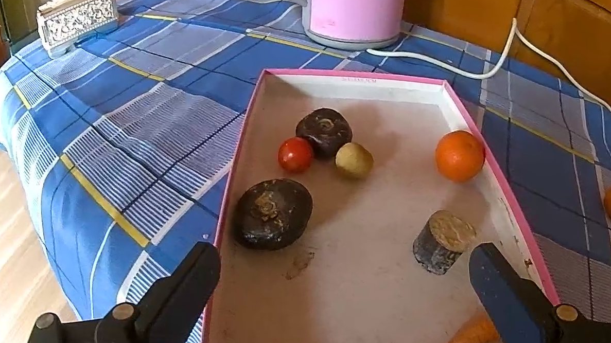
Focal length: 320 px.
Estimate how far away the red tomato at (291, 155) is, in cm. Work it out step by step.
Real size: about 2.6 cm
Edges: (277, 155), (314, 155)
Size in pixels = 314 - 277 = 37 px
Distance = focal length * real size / size in pixels = 320 * 2.6 / 37 = 22.5 cm
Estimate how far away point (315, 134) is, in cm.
23.9
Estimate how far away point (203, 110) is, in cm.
29.0
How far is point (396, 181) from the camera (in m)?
0.238
